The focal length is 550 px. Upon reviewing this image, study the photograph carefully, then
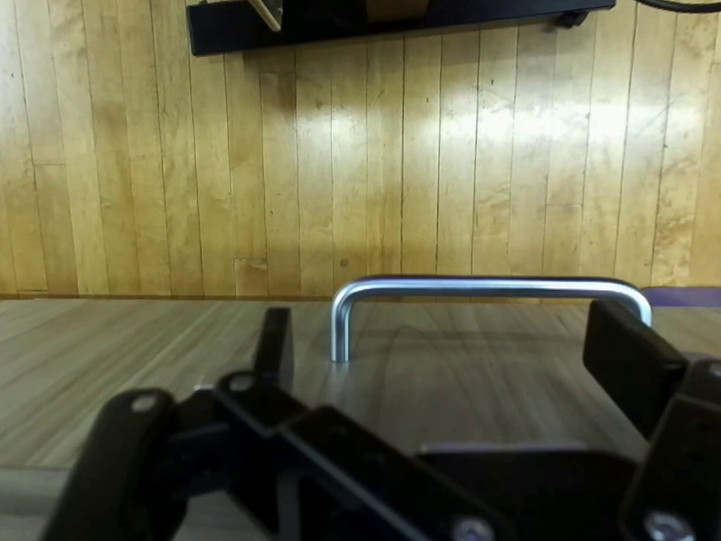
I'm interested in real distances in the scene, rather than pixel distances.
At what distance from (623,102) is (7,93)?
94.5 centimetres

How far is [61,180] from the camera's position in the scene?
873 millimetres

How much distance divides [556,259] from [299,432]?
84.8cm

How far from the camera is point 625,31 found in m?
0.809

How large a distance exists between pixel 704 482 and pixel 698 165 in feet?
2.969

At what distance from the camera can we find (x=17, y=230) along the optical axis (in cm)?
89.2

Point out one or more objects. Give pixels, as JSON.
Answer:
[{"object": "silver metal bar handle", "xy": [485, 286]}]

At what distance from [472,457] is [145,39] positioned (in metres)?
0.894

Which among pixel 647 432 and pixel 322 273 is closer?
pixel 647 432

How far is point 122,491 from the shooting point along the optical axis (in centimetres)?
8.4

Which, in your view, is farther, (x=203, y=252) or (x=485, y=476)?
(x=203, y=252)

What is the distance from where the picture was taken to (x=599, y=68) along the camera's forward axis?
82.0 cm

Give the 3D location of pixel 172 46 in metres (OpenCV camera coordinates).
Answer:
(-0.287, -0.341, 0.827)

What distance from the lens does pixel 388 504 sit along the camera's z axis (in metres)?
0.076

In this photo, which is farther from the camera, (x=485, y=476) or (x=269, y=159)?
(x=269, y=159)

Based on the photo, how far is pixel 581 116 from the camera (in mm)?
835

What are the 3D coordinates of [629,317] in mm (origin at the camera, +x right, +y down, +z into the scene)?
(70, 12, 148)

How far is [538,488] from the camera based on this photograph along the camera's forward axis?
0.296 ft
